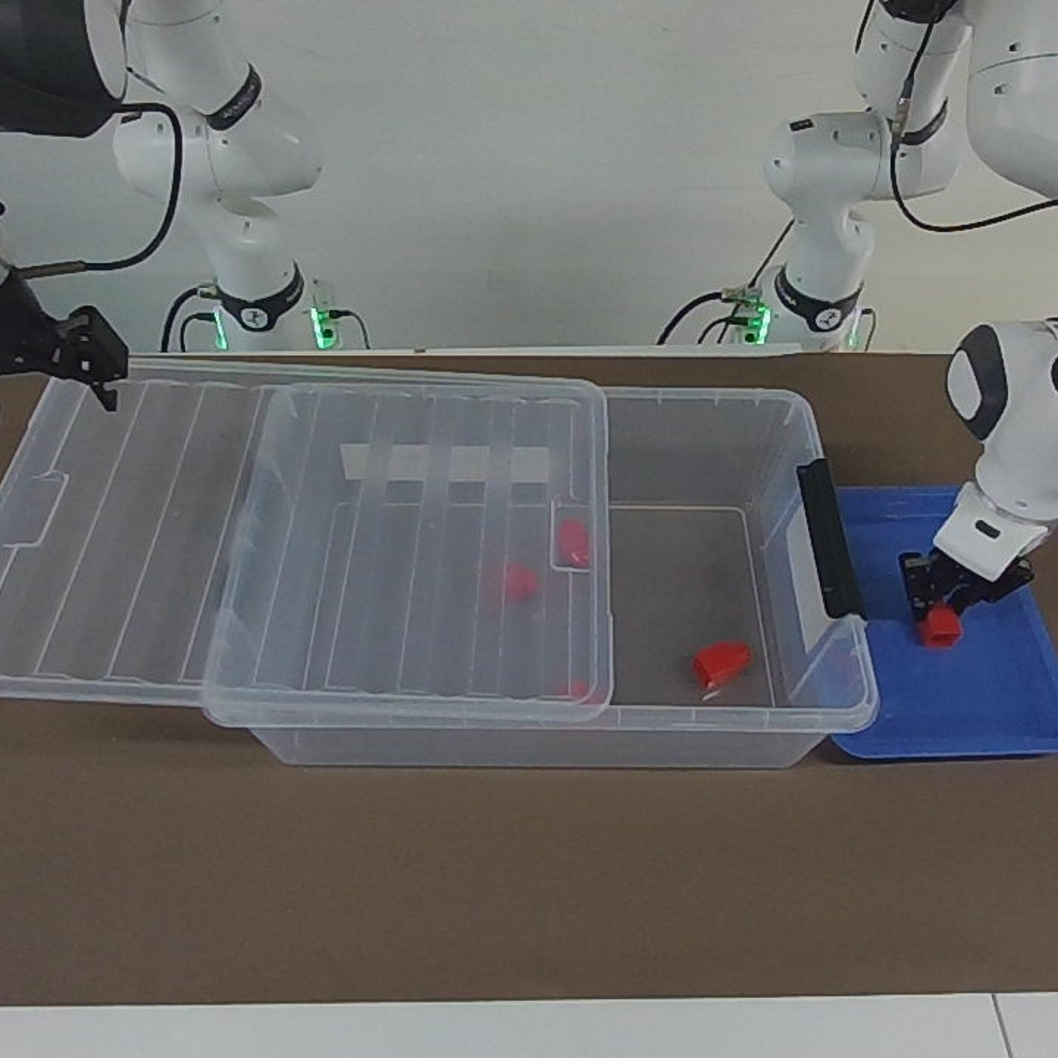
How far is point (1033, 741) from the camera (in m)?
0.910
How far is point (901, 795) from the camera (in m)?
0.897
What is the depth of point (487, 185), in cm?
173.3
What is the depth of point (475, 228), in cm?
180.9
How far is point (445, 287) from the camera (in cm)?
193.1
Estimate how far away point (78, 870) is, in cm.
84.0
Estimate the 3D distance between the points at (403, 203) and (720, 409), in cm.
89.4
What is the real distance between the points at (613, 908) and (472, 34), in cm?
136.1
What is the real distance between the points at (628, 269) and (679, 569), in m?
1.055
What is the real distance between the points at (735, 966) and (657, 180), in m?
1.422
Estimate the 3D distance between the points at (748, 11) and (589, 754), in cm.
125.9
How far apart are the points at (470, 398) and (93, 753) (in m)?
0.526
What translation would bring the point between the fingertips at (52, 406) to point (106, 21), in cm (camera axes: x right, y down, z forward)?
14.4, -19.9, -20.7
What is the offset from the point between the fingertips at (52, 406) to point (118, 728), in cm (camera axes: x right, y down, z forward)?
-3.2, 30.4, 18.2
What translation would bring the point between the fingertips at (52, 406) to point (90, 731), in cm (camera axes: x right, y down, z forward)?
-5.9, 30.7, 18.0
